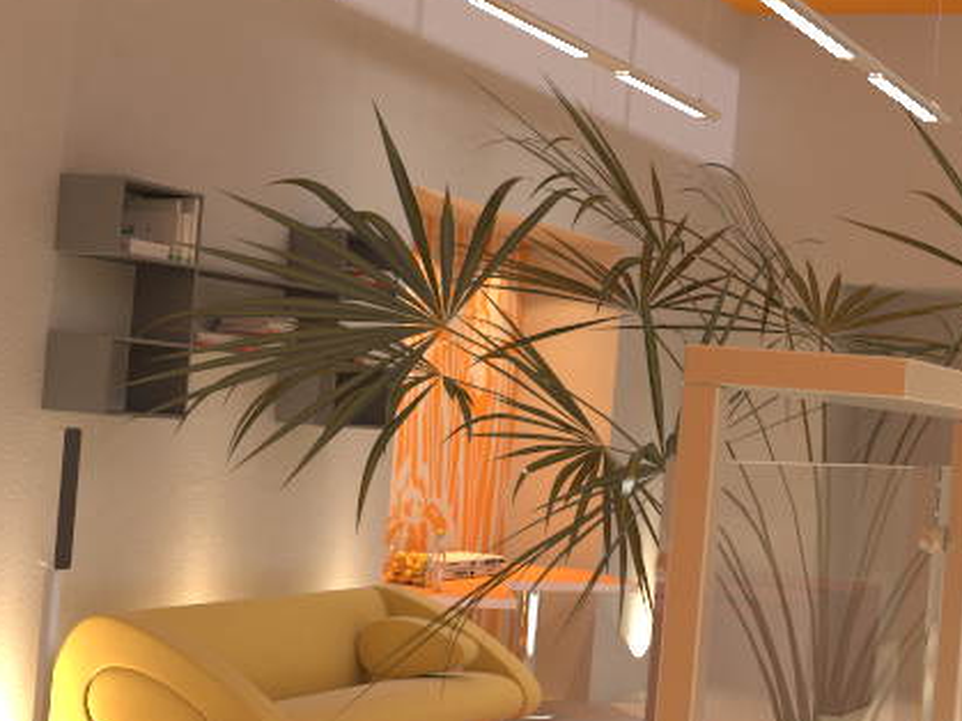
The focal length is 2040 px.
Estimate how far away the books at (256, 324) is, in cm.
768.9
